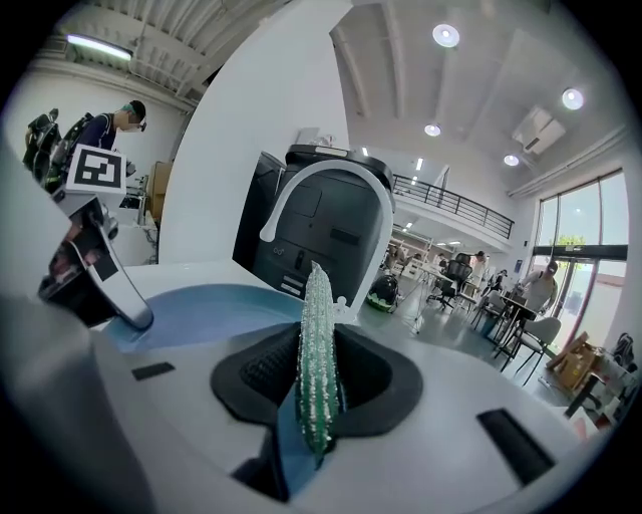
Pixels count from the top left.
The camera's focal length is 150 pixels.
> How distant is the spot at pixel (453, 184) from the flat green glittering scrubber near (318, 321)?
Approximately 22.6 feet
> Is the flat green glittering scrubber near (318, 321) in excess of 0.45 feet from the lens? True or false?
False
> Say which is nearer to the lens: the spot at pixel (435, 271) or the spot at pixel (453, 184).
The spot at pixel (435, 271)
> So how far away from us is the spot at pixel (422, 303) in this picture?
Approximately 8.6 feet
